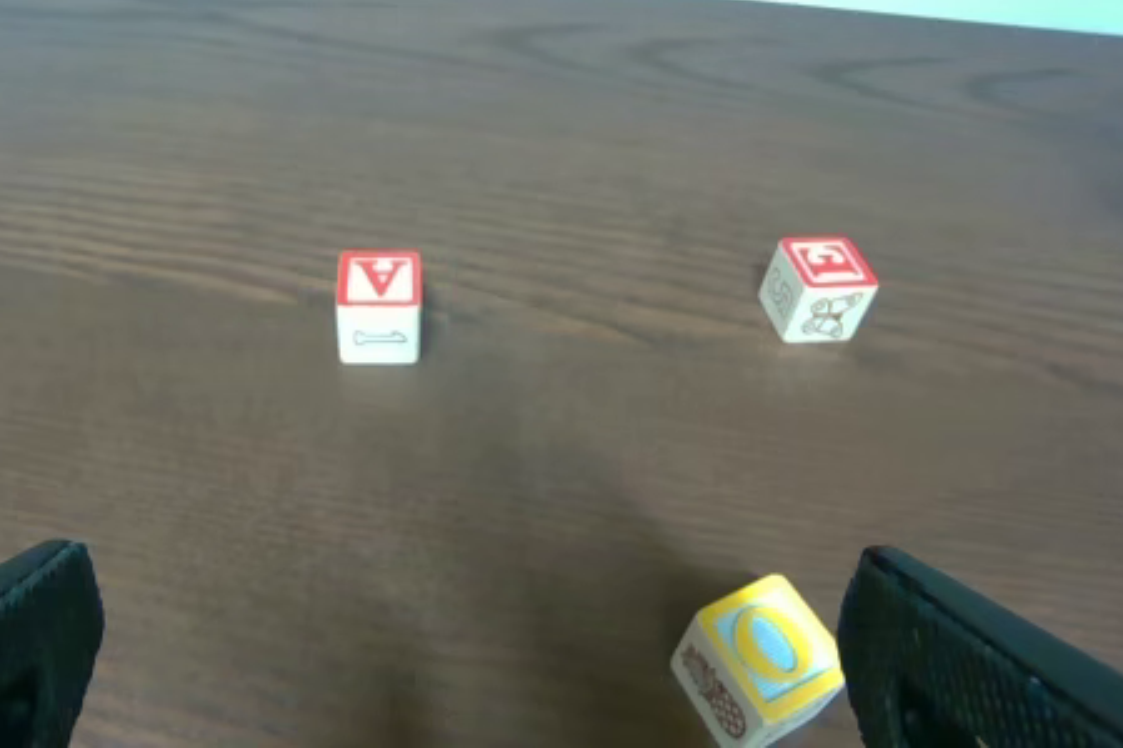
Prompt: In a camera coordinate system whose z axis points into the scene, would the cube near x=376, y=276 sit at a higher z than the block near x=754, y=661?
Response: yes

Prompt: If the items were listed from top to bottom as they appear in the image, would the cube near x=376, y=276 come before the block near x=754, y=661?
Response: yes

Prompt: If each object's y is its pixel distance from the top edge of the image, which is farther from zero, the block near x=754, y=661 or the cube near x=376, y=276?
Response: the block

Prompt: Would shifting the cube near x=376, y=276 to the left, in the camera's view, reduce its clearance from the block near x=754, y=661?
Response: no

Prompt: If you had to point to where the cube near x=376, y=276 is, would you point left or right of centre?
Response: left

